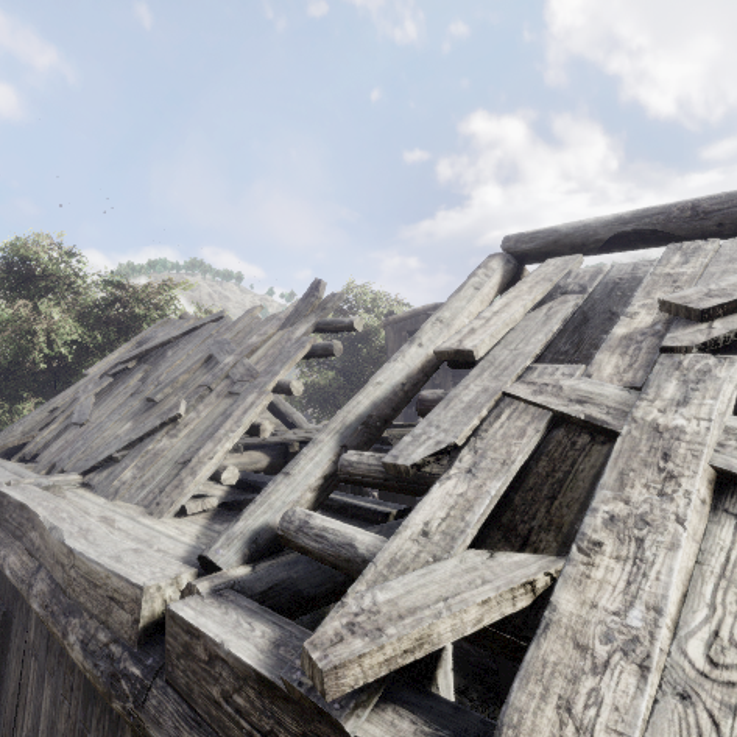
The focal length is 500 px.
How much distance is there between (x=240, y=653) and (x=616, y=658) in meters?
1.62

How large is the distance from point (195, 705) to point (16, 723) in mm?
3761

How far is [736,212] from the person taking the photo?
16.2 ft

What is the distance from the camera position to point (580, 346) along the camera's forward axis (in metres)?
3.76

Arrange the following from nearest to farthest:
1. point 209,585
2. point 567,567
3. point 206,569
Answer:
1. point 567,567
2. point 209,585
3. point 206,569

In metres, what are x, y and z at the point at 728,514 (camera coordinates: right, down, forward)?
(1.38, 0.56, 2.16)

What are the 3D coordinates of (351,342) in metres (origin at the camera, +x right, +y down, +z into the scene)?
(-1.17, -1.68, 30.14)

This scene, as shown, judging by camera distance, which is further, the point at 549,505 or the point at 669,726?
the point at 549,505

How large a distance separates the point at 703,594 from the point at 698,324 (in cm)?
194

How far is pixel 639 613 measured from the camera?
6.13 ft

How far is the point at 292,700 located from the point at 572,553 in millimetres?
1291

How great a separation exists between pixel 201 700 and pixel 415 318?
19.4 m

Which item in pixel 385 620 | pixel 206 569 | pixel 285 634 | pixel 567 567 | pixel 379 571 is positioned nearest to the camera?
pixel 385 620

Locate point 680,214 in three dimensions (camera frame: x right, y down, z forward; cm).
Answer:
(310, -158, 527)

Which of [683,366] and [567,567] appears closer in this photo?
[567,567]

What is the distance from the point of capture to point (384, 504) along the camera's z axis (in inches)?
215

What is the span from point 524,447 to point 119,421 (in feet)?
24.1

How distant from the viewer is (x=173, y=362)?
9.27 meters

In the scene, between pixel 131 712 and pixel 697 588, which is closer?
pixel 697 588

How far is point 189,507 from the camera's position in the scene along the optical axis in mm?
5301

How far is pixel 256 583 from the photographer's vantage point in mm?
3352

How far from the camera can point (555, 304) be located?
453 centimetres

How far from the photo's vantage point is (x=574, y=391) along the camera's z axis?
10.4 feet
